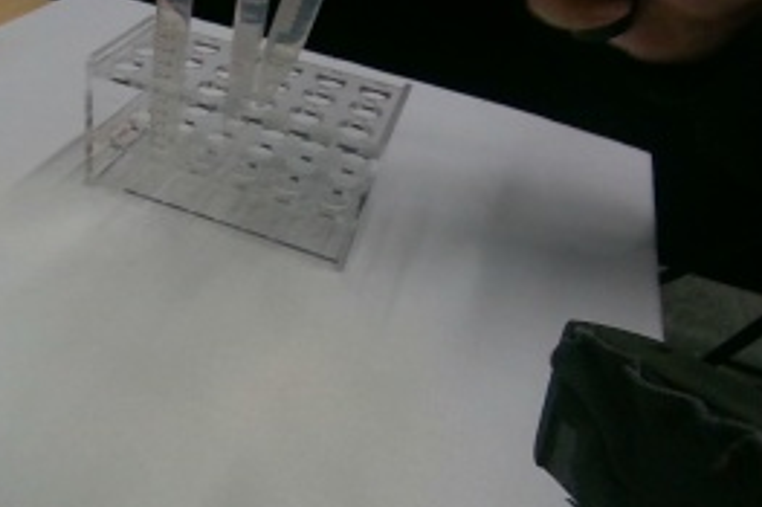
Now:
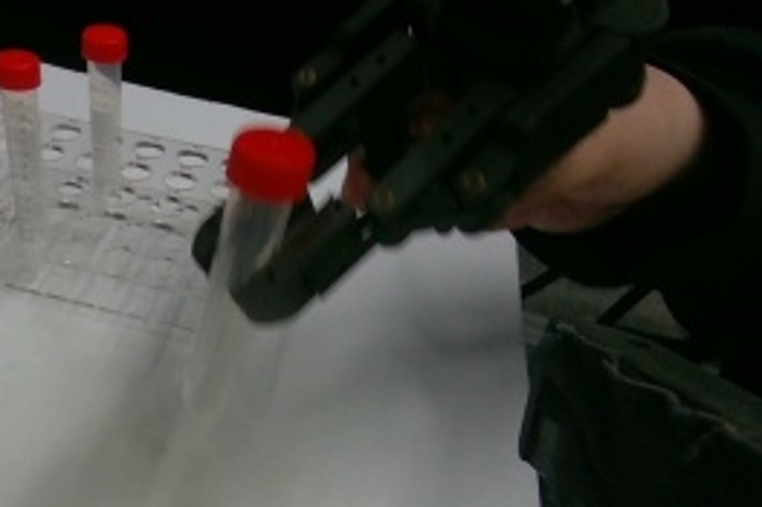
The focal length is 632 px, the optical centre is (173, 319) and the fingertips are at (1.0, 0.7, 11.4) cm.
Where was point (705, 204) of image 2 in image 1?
out of view
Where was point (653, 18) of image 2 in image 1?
out of view
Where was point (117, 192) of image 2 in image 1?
[256, 98]
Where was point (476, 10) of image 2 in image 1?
out of view
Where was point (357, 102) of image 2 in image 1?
out of view
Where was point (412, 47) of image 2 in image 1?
out of view
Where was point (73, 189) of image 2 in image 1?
[214, 91]
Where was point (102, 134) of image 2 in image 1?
[244, 49]
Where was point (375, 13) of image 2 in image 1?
out of view
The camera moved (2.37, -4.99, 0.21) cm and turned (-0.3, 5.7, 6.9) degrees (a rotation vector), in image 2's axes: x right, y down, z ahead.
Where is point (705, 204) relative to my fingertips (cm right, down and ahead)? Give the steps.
Match in image 1: out of view, so can't triangulate
Depth ≈ 22.5 cm
Right of the camera ≈ 19.2 cm
Down from the camera ≈ -4.2 cm
Offset = (right, down, depth) − fingertips = (19.2, -4.2, 22.5) − (1.0, 0.7, 11.4) = (18.2, -4.9, 11.1) cm
Would the fingertips close on that exact spot? no
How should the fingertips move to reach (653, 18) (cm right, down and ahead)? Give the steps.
Match in image 1: out of view, so can't triangulate
Depth ≈ 15.3 cm
Right of the camera ≈ 11.8 cm
Down from the camera ≈ -7.4 cm
Offset = (right, down, depth) − fingertips = (11.8, -7.4, 15.3) − (1.0, 0.7, 11.4) = (10.8, -8.1, 3.9) cm
Would the fingertips close on that exact spot? no
